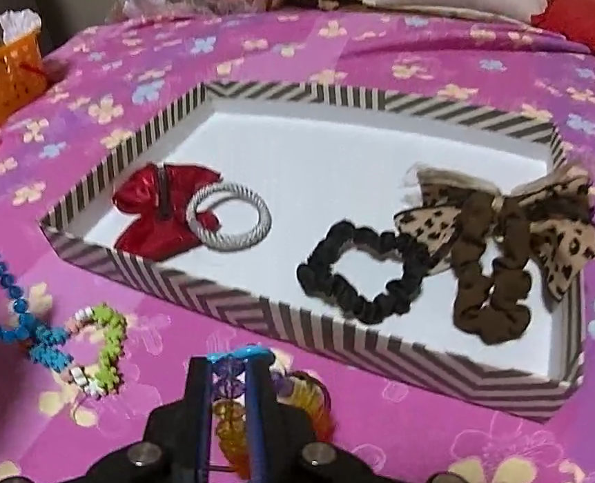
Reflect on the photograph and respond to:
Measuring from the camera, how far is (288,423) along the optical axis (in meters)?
0.089

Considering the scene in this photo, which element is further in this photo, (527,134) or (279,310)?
(527,134)

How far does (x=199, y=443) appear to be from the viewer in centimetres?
7.9

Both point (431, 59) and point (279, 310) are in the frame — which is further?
point (431, 59)

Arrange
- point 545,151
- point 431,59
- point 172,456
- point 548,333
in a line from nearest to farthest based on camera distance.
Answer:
point 172,456
point 548,333
point 545,151
point 431,59

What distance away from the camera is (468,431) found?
0.167 m

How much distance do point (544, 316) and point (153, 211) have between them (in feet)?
0.838

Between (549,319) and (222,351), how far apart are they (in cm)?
18.1

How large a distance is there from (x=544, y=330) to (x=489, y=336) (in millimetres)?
39

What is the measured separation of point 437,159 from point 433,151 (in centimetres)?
1.1

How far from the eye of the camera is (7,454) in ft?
0.551

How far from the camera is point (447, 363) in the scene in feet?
0.527

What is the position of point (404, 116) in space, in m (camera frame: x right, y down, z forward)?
(0.092, -0.103, 0.335)

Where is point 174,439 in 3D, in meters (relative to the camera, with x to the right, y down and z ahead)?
(-0.025, 0.042, 0.079)

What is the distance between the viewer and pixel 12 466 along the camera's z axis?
6.41 inches

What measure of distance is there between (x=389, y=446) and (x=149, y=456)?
128mm

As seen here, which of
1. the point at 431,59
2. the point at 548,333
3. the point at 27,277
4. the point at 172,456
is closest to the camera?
the point at 172,456

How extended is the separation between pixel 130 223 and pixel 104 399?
12.5cm

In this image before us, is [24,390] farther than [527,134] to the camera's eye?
No

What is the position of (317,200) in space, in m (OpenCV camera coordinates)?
(0.014, -0.028, 0.291)

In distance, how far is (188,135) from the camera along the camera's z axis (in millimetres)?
382

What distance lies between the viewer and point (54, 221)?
264 millimetres

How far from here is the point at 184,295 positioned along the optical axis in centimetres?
22.0
